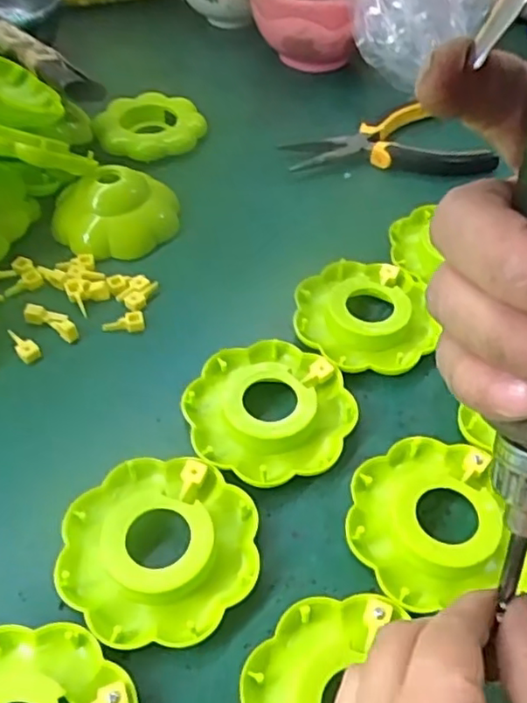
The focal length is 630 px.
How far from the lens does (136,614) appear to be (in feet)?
0.851

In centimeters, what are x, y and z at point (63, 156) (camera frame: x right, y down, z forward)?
(-11.8, -11.5, 38.0)

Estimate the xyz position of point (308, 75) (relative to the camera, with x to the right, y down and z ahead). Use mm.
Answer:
(38, -237, 553)

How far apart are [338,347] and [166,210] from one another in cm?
15.3

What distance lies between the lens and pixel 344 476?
30.5 centimetres

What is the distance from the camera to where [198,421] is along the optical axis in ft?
1.043

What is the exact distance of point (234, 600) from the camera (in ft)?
0.852

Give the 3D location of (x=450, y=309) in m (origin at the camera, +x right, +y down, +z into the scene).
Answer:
(0.048, -0.011, 0.161)

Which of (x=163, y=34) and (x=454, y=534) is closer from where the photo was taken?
(x=454, y=534)

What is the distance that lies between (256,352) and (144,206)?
0.133 m

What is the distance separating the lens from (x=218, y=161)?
18.53 inches

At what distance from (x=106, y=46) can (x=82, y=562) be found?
477 millimetres

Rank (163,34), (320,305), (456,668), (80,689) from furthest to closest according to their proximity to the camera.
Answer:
(163,34) > (320,305) > (80,689) > (456,668)

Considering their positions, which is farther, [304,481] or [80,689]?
[304,481]

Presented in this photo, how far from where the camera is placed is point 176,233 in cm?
42.1

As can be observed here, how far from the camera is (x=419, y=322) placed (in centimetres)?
37.1

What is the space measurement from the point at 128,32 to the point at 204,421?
16.80 inches

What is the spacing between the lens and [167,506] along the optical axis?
0.913 feet

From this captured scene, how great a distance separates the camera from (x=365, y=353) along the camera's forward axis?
35.2cm

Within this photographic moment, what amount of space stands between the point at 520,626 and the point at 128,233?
30.9 centimetres

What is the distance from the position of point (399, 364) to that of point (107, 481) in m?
0.161

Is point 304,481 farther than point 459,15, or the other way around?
point 459,15

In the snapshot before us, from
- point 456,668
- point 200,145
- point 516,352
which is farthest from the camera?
point 200,145
